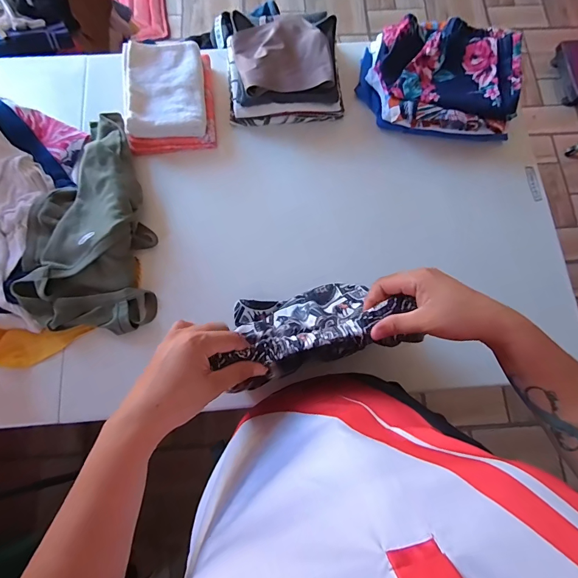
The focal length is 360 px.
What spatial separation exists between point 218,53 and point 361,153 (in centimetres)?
39.6

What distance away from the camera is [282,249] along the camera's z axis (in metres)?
0.870

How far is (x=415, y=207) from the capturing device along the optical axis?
30.75 inches

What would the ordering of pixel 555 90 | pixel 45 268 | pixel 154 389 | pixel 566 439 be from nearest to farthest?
pixel 154 389, pixel 566 439, pixel 45 268, pixel 555 90

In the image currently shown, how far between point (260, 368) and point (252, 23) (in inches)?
26.63

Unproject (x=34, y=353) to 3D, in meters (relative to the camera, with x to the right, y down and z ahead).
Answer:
(-0.434, 0.110, 0.610)

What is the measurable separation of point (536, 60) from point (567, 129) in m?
0.371

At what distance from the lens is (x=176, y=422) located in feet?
0.988

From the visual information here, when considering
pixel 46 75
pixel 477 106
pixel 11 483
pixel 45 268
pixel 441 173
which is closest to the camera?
pixel 45 268

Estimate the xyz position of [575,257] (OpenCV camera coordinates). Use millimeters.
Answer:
(1185, -129, 1476)

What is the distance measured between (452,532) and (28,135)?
2.805 ft

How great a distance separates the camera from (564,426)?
0.323 m

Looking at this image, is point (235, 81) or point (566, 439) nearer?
point (566, 439)

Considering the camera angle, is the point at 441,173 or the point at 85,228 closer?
the point at 85,228

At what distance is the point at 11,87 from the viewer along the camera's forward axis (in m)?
0.808

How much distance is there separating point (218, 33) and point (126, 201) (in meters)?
0.607

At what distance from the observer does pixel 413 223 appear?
2.605 feet

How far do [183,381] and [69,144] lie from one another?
0.627 m

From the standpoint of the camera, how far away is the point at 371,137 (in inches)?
30.53

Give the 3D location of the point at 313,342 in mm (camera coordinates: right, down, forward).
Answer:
(25, 54, 361)

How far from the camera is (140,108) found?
669 mm

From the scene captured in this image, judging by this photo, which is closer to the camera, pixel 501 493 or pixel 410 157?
pixel 501 493

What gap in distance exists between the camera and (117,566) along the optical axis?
0.284m
